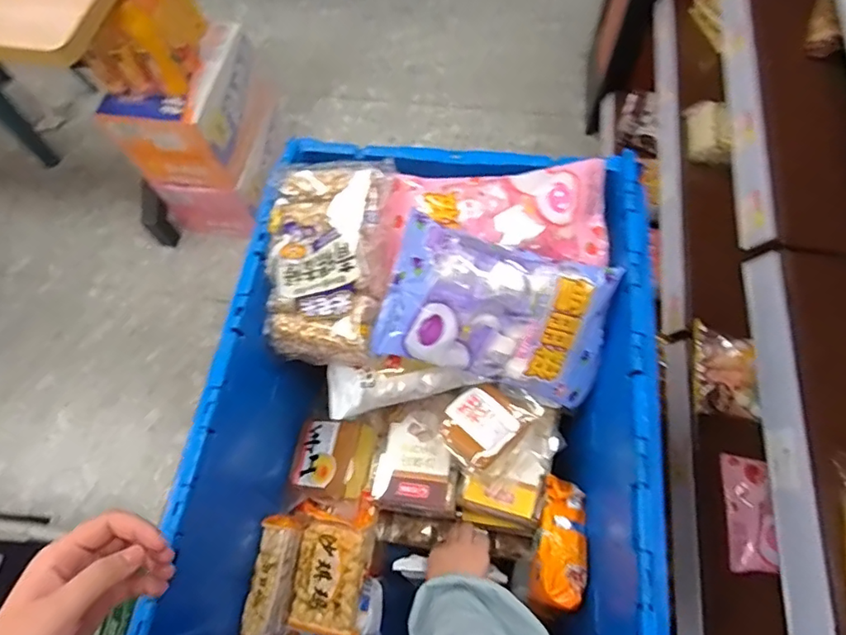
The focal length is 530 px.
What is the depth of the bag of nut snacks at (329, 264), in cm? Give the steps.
Edge pixels: (336, 162), (324, 364)
True size ≈ 21.6 cm
Size in pixels = √((336 − 324)² + (364 − 162)²) = 202 px
Depth = focal length × true size ÷ size in pixels = 530 × 21.6 ÷ 202 = 56.7 cm
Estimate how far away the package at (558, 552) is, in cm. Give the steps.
Edge pixels: (573, 483), (551, 610)
True size ≈ 13.0 cm
Size in pixels = √((573 − 551)² + (610 − 483)²) = 129 px
Depth = focal length × true size ÷ size in pixels = 530 × 13.0 ÷ 129 = 53.4 cm
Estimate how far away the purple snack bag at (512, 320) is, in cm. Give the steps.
Edge pixels: (389, 283), (602, 346)
True size ≈ 22.5 cm
Size in pixels = √((602 − 389)² + (346 − 283)²) = 222 px
Depth = focal length × true size ÷ size in pixels = 530 × 22.5 ÷ 222 = 53.7 cm
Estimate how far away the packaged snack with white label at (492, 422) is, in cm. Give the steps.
Edge pixels: (524, 395), (463, 465)
True size ≈ 10.1 cm
Size in pixels = √((524 − 463)² + (465 − 395)²) = 93 px
Depth = focal length × true size ÷ size in pixels = 530 × 10.1 ÷ 93 = 57.6 cm
